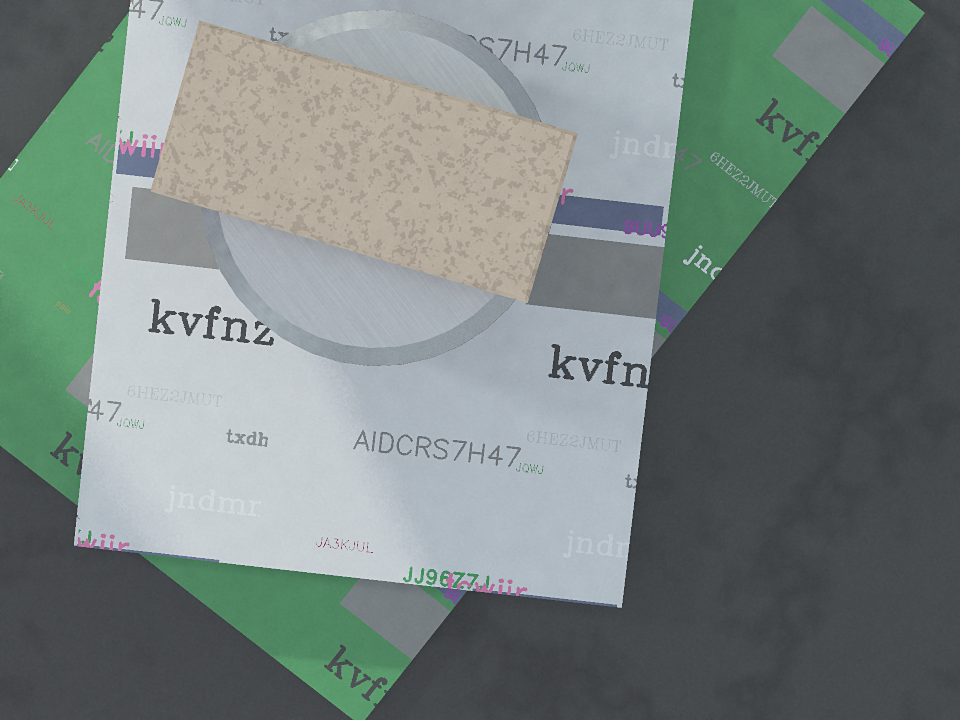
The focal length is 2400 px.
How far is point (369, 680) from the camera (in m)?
0.63
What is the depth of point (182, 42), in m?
0.60
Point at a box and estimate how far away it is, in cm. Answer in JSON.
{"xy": [363, 161], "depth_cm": 46.4}
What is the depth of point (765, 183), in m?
0.62
